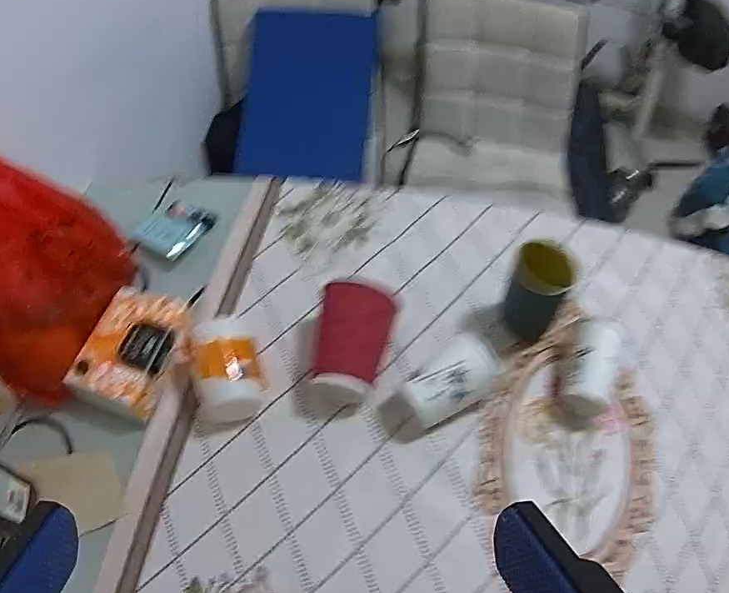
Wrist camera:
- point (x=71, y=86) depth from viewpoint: 0.555 m
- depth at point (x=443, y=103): 1.205 m
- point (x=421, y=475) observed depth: 0.442 m
